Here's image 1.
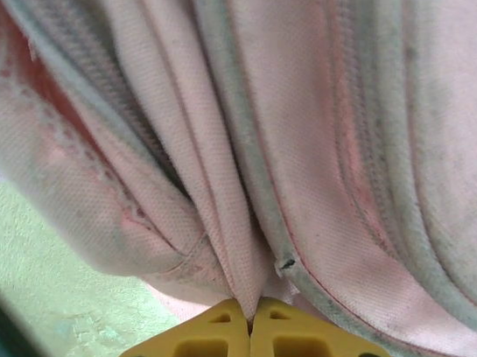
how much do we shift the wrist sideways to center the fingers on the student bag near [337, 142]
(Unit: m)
right: 0.024
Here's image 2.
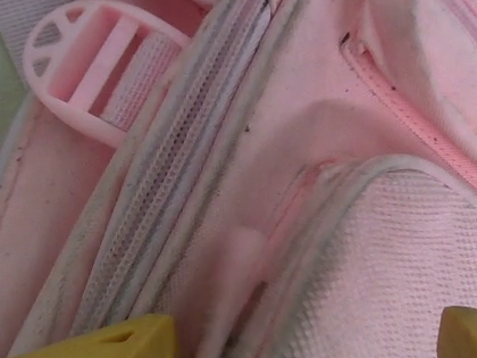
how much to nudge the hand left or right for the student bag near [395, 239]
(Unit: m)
right: 0.024
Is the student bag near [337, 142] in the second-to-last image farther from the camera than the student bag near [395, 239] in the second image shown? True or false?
False
